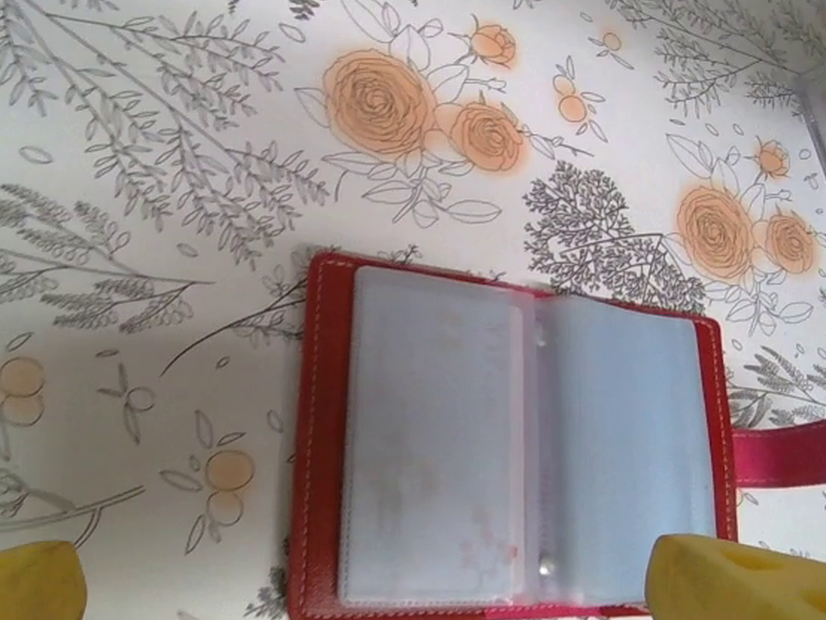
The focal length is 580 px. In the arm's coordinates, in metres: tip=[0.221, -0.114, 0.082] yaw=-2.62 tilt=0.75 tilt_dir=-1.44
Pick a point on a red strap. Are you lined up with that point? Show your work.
Red strap: pixel (777, 455)
Spot straight below the gripper: (284, 535)
Gap right in the image ≈ 0.174 m
Gap up in the image ≈ 0.021 m
Image right, in the arm's axes = (cos(yaw), sin(yaw)) = (cos(-2.62), sin(-2.62)) = (-0.867, -0.498)
Image up, in the arm's axes = (-sin(yaw), cos(yaw)) = (0.498, -0.867)
Move = gap right × image right + gap up × image up = 0.174 × (-0.867, -0.498) + 0.021 × (0.498, -0.867) = (-0.140, -0.105) m
New position = tip + move = (0.221, -0.114) + (-0.140, -0.105) = (0.081, -0.219) m
Distance to move = √((-0.140)² + (-0.105)²) = 0.175 m
Lined up (within 0.02 m)? 0.175 ≥ 0.02, so no
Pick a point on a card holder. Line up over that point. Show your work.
Card holder: pixel (519, 455)
Spot straight below the gripper: (284, 535)
Gap right in the image ≈ 0.071 m
Gap up in the image ≈ 0.021 m
Image right, in the arm's axes = (cos(yaw), sin(yaw)) = (cos(-2.62), sin(-2.62)) = (-0.867, -0.498)
Image up, in the arm's axes = (-sin(yaw), cos(yaw)) = (0.498, -0.867)
Move = gap right × image right + gap up × image up = 0.071 × (-0.867, -0.498) + 0.021 × (0.498, -0.867) = (-0.051, -0.054) m
New position = tip + move = (0.221, -0.114) + (-0.051, -0.054) = (0.170, -0.168) m
Distance to move = √((-0.051)² + (-0.054)²) = 0.074 m
Already lined up (within 0.02 m)? 0.074 ≥ 0.02, so no
